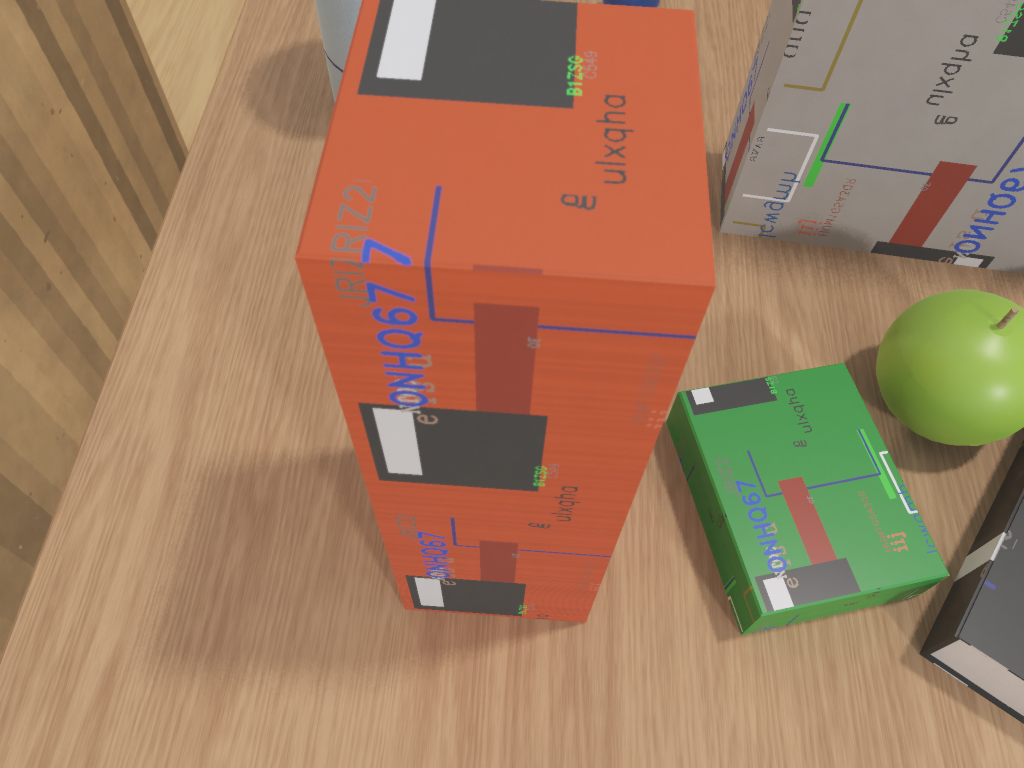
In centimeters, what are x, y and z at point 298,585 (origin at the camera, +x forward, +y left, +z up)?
(30.2, 7.9, -7.4)

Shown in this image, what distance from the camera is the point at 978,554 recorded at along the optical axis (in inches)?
11.91

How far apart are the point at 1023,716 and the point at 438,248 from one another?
280 millimetres

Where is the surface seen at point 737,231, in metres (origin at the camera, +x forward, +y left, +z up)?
(0.393, -0.108, 0.073)

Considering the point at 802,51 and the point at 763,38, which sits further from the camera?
the point at 763,38

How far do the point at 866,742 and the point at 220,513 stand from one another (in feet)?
0.810

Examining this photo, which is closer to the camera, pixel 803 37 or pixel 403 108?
pixel 403 108

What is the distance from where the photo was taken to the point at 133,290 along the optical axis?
42.97 inches

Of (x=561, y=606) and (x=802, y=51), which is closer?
(x=561, y=606)

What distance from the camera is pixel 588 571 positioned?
0.248 metres

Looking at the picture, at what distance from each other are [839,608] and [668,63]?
216 millimetres

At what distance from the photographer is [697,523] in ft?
1.046

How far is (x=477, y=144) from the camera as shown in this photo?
0.141 metres

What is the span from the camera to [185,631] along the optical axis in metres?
0.293

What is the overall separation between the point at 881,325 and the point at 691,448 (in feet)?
0.405

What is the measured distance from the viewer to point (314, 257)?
128mm

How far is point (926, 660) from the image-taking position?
294 millimetres
